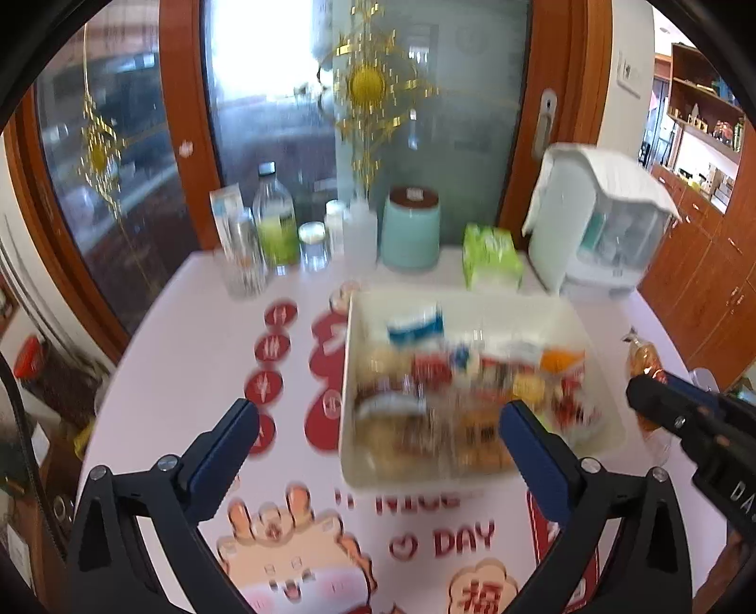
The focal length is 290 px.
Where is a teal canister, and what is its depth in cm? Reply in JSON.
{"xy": [410, 226], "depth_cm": 46.5}
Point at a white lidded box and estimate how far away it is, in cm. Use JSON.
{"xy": [605, 222], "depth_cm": 37.9}
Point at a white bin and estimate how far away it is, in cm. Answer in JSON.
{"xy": [351, 378], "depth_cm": 29.7}
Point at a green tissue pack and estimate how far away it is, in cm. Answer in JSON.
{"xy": [492, 255], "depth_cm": 45.9}
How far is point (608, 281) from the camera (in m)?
0.408
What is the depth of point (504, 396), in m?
0.307
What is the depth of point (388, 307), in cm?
38.3
